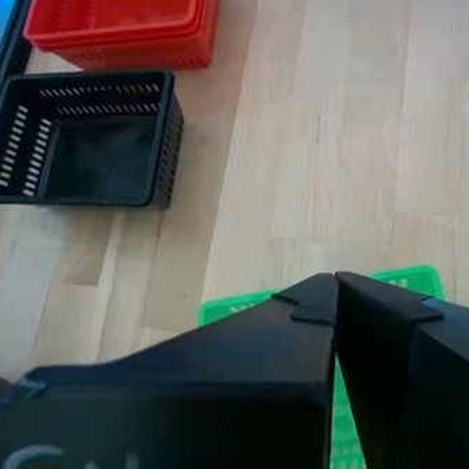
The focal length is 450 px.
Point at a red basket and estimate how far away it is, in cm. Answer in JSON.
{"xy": [119, 16], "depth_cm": 42.2}
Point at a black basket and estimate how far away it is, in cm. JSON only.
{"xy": [84, 140], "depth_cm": 40.2}
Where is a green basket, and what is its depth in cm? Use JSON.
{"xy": [416, 278], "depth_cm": 26.3}
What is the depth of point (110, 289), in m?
0.34
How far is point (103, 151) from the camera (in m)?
0.40
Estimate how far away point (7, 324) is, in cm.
35.3
